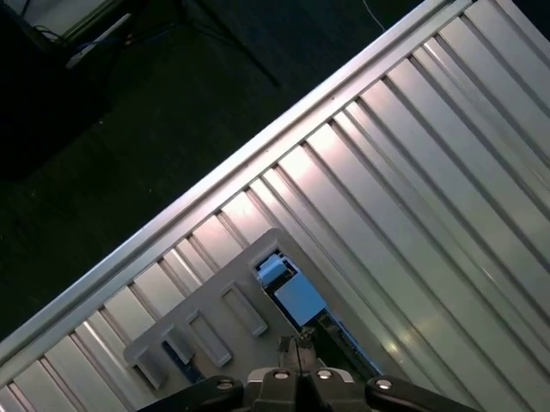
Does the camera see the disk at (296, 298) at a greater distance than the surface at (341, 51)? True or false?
False.
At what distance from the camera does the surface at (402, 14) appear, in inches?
It's about 49.3 in away.
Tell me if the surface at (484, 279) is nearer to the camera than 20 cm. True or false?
False.
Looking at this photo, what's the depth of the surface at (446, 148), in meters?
The surface at (446, 148) sits about 0.374 m away.
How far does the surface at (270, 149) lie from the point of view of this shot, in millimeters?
Roughly 372 mm from the viewpoint.
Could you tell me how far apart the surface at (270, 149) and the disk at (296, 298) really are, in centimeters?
roughly 20.7 cm
